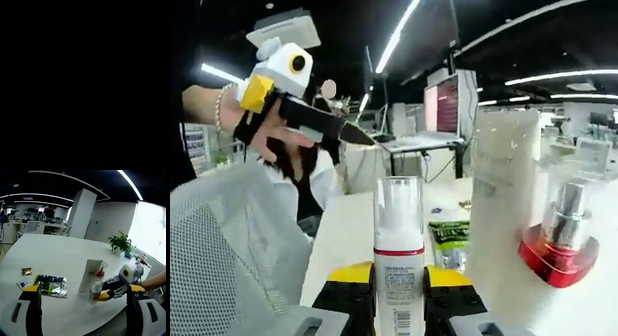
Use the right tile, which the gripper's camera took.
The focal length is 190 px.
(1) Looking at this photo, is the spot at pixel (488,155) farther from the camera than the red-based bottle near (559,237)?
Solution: yes
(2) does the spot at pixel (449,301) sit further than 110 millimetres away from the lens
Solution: no
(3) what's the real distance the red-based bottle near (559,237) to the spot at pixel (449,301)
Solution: roughly 56 millimetres
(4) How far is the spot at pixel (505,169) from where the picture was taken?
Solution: roughly 88 millimetres
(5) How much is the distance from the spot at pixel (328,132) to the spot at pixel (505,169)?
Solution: roughly 210 millimetres
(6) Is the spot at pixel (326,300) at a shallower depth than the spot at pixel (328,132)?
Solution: yes
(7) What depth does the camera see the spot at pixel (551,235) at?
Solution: roughly 58 millimetres
